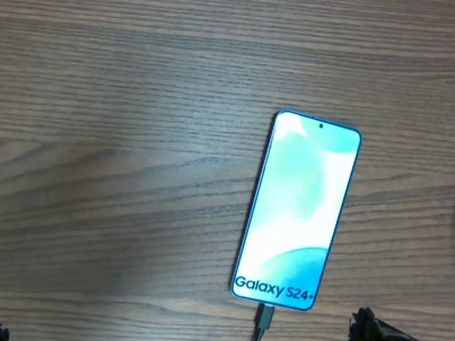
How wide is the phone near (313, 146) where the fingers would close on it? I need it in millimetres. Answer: Maybe 75 mm.
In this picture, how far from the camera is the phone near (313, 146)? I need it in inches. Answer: Around 11.7 in.
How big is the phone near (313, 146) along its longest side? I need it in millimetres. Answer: My estimate is 158 mm.
